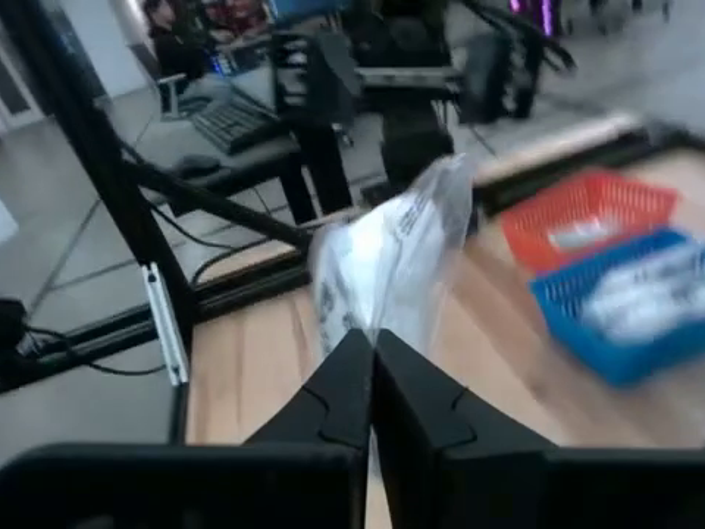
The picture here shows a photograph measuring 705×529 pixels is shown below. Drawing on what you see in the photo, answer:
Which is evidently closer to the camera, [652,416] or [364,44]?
[364,44]

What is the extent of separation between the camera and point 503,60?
1.052ft

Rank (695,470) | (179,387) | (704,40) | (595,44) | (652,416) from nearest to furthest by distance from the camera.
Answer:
(695,470) < (652,416) < (179,387) < (704,40) < (595,44)

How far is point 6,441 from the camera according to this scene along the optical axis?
1.702 m

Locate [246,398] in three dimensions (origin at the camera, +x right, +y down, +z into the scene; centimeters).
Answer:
(-11.3, 14.2, 49.8)

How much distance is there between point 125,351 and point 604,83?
12.129 feet

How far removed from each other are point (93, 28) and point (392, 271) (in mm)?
4976

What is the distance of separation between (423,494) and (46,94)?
1.801 ft

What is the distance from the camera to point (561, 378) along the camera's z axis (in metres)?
0.423

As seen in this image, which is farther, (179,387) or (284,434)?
(179,387)

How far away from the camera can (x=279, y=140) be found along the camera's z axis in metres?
1.039

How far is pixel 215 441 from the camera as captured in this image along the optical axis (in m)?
0.459

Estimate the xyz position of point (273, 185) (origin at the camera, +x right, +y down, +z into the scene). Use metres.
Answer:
(-0.170, -0.168, 1.019)

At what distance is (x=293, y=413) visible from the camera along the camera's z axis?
2.59 inches

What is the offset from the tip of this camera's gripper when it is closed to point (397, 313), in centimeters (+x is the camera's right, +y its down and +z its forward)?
(0.8, -0.6, 1.7)

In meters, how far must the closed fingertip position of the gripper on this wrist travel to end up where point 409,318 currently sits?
0.023

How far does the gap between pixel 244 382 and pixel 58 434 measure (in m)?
1.573

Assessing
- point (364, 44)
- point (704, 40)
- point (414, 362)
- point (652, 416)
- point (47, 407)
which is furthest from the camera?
point (704, 40)

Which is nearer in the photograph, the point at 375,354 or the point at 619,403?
the point at 375,354

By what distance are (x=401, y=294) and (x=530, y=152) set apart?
2.409 ft

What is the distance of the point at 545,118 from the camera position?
10.419 feet

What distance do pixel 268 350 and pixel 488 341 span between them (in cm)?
24.7

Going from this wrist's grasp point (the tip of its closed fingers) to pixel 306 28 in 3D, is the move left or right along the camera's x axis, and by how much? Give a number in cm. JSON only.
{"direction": "left", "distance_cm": 3.5}

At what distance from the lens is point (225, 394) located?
0.512 meters

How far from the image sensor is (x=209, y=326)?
2.060ft

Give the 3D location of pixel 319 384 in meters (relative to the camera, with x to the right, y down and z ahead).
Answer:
(-0.005, 0.019, 0.076)

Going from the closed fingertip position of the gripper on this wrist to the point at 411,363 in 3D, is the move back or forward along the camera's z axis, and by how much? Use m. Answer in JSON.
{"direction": "back", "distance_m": 0.024}
